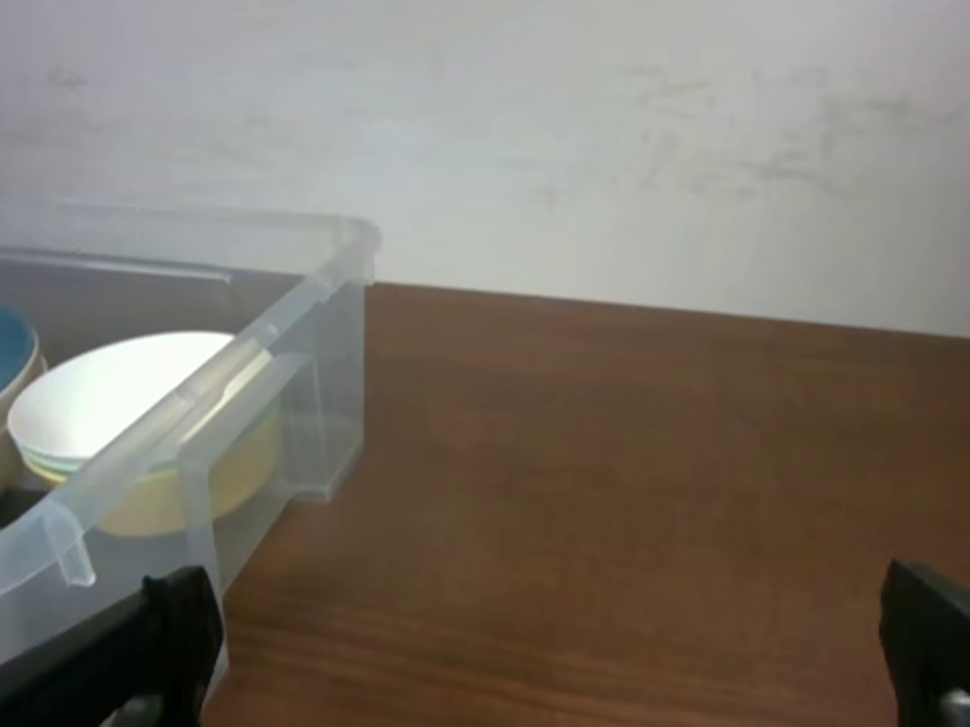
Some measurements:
Input: Identify whether the container at <110, 273> is left or right of the gripper in the image.
1. right 2. left
Output: 2
Input: Distance from the jaw tips to the container at <110, 273> along the approach axis?
1. 0.18 meters 2. 0.31 meters
Output: 2
